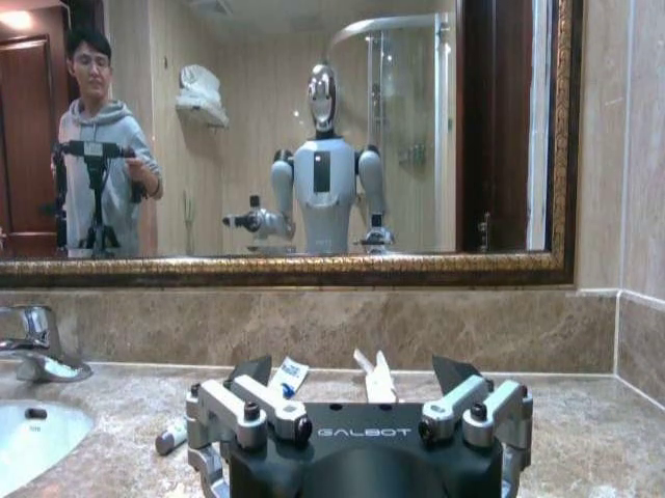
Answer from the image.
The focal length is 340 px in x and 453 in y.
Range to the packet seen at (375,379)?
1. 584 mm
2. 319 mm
1
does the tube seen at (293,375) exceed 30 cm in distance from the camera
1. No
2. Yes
2
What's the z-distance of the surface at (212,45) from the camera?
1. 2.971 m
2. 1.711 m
1
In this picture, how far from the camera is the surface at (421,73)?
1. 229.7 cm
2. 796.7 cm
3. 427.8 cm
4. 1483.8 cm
1
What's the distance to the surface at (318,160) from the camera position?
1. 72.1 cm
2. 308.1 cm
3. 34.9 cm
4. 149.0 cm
4
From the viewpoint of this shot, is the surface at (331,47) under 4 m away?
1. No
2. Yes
2
